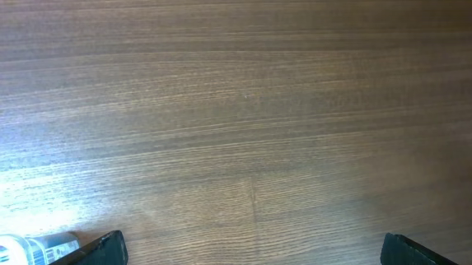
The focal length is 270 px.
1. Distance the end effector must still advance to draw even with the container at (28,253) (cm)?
9.5 cm ahead.
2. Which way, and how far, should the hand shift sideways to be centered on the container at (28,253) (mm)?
Should be 200 mm to the left.
